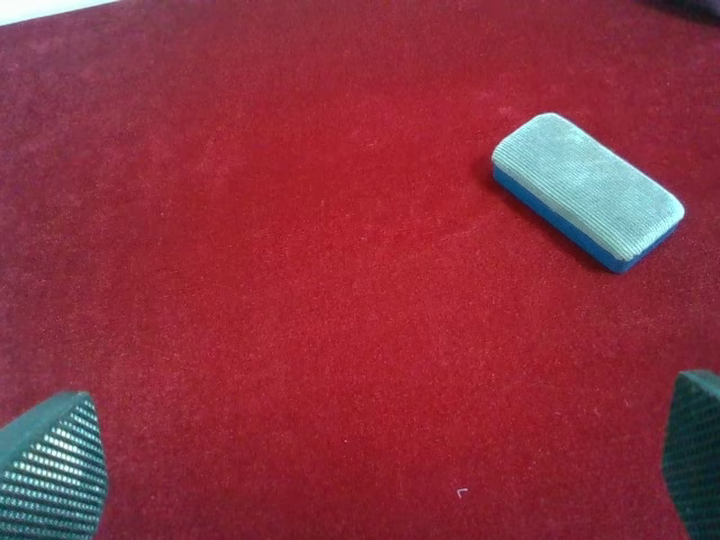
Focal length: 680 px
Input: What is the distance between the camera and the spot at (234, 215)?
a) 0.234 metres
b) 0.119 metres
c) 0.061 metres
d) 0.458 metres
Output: d) 0.458 metres
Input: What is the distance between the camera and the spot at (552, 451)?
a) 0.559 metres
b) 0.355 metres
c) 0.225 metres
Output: b) 0.355 metres
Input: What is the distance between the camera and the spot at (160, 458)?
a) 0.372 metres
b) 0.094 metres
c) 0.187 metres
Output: a) 0.372 metres
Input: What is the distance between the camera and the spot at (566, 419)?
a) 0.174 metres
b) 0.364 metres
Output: b) 0.364 metres
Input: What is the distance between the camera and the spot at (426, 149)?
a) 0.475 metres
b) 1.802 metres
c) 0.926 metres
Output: a) 0.475 metres
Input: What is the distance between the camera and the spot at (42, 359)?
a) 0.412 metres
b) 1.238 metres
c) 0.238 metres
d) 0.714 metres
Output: a) 0.412 metres
